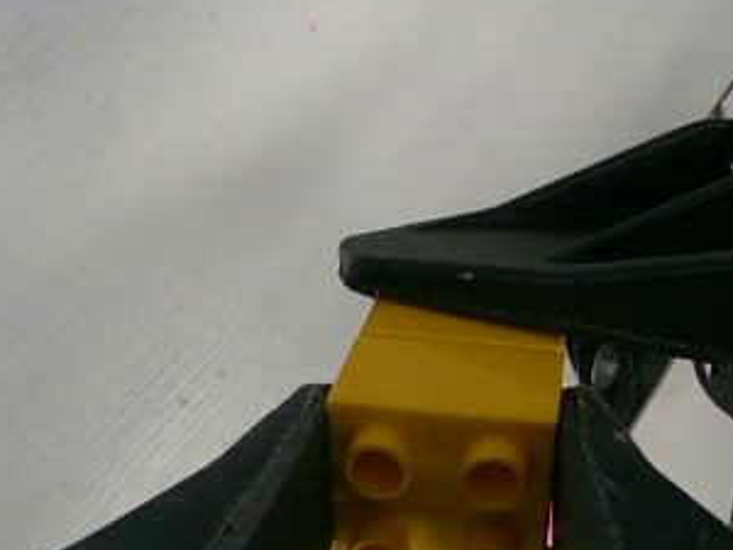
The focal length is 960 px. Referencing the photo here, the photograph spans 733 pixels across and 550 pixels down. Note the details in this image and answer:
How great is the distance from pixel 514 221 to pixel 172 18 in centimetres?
17.6

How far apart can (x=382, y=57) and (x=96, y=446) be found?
0.580 feet

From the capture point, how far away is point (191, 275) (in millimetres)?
328

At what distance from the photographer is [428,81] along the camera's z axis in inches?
15.54

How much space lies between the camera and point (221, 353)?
344 millimetres

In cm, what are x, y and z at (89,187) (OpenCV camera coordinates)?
(-8.2, -2.6, 29.5)

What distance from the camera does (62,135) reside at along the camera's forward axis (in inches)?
11.28

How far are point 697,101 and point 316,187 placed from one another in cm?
31.6

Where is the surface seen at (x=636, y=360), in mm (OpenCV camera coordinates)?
(167, 53, 575)

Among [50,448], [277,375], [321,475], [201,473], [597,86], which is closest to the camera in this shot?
[201,473]

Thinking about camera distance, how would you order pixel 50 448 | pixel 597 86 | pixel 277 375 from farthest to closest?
pixel 597 86, pixel 277 375, pixel 50 448

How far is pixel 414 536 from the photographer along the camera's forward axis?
5.68 inches

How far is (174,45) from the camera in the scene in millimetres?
307

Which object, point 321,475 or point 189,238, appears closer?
point 321,475

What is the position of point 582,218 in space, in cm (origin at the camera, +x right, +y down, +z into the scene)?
(3.9, -1.0, 16.9)

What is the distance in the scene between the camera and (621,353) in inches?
21.59

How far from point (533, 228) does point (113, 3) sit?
0.576 ft

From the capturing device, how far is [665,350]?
13.9 cm

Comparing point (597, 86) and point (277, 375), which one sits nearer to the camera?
point (277, 375)

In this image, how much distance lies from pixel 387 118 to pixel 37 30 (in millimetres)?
146

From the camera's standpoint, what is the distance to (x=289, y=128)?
0.347m

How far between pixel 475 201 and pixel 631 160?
262 millimetres
